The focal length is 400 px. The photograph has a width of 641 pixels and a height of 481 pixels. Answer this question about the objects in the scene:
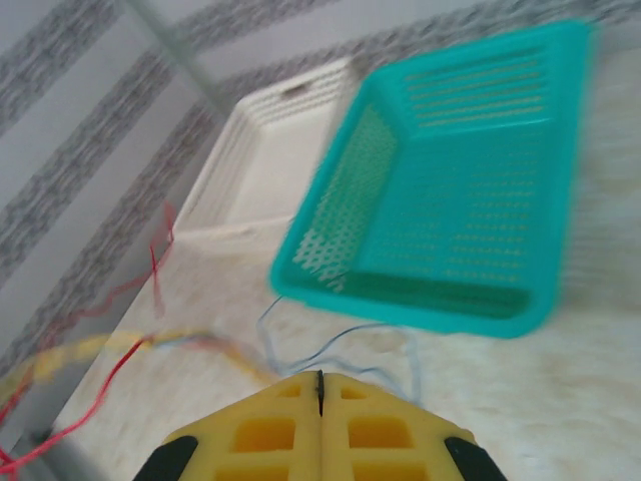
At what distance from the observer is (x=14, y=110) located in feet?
2.01

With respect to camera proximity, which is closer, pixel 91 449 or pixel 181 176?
pixel 91 449

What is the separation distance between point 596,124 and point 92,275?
2.657 ft

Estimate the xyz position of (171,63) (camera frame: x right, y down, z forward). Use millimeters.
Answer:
(-307, -373, 805)

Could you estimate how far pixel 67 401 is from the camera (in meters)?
0.71

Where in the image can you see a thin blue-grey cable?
(367, 327)

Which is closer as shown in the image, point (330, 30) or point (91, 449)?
point (91, 449)

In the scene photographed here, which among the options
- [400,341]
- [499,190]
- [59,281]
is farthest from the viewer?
[59,281]

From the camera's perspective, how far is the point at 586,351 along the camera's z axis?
32.2cm

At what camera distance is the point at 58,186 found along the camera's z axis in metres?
0.67

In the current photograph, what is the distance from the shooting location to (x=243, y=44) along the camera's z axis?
0.73 metres

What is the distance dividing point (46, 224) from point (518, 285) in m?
0.72

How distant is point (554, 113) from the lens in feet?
1.49

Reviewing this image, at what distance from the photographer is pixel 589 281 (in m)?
0.35

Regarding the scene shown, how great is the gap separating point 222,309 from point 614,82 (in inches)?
22.79

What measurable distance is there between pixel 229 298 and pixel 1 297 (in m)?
0.38

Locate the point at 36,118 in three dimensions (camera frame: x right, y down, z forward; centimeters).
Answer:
(-46.4, -20.6, 63.7)

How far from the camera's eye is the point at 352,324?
453mm
